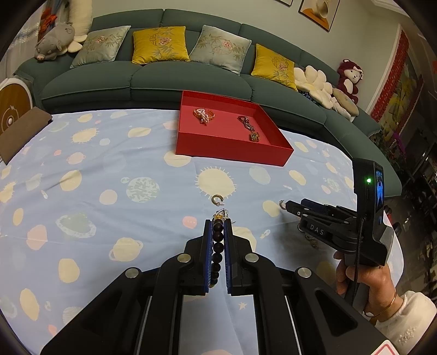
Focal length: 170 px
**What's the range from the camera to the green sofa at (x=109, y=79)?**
Around 65.0 centimeters

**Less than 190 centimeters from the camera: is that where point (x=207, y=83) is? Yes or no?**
Yes

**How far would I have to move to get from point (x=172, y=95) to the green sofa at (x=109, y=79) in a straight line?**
Around 38.8 centimeters

